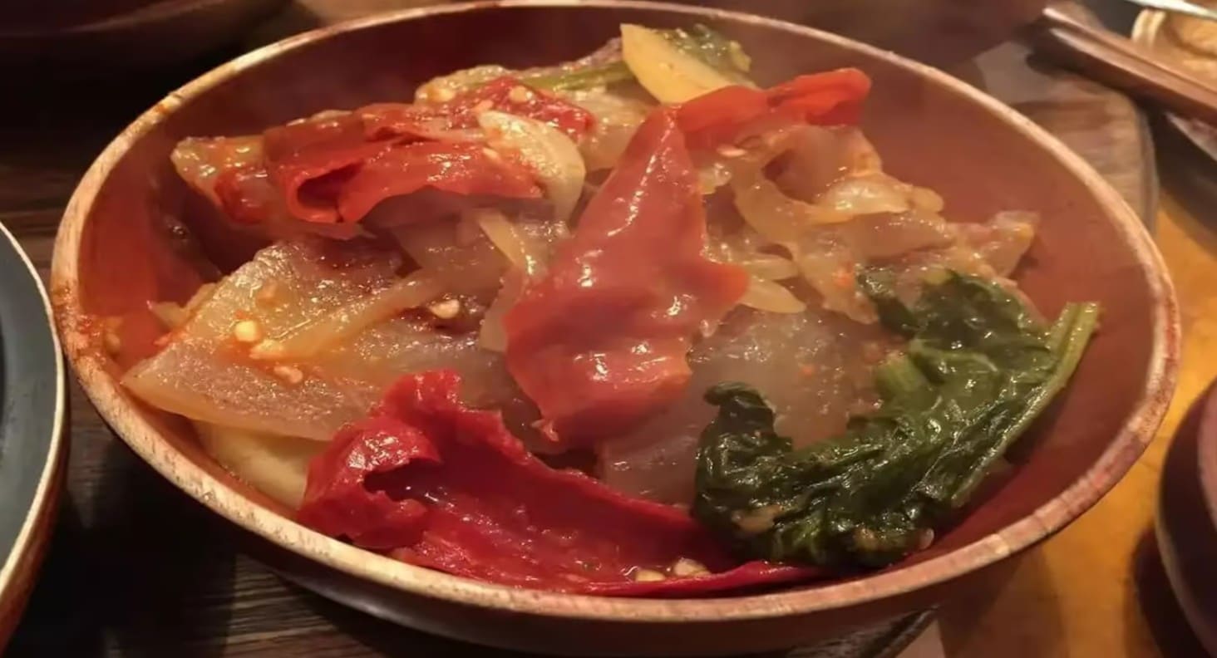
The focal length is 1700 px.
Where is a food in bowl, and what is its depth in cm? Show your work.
Position in the image: (605, 325)
Edges: (167, 303), (1080, 354)
Size in the image = sqrt((1080 - 167)**2 + (354 - 303)**2) = 914 px
Actual size ~ 14.2 cm
Distance = focal length * actual size / size in the image = 1700 * 14.2 / 914 = 26.4 cm
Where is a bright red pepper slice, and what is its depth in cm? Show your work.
Position in the image: (501, 506)
Edges: (319, 455), (815, 572)
Size in the image = sqrt((815 - 319)**2 + (572 - 455)**2) = 510 px
Actual size ~ 7.5 cm
Distance = focal length * actual size / size in the image = 1700 * 7.5 / 510 = 25.0 cm
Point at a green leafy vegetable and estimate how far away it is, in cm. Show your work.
Position in the image: (894, 443)
Edges: (721, 534), (1094, 304)
Size in the image = sqrt((1094 - 721)**2 + (534 - 304)**2) = 438 px
Actual size ~ 6.6 cm
Distance = focal length * actual size / size in the image = 1700 * 6.6 / 438 = 25.6 cm
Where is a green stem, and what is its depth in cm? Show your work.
Position in the image: (1038, 400)
Edges: (960, 505), (1094, 306)
Size in the image = sqrt((1094 - 960)**2 + (505 - 306)**2) = 240 px
Actual size ~ 3.9 cm
Distance = focal length * actual size / size in the image = 1700 * 3.9 / 240 = 27.6 cm
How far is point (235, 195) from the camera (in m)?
0.28
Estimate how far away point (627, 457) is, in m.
0.26
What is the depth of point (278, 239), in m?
0.28
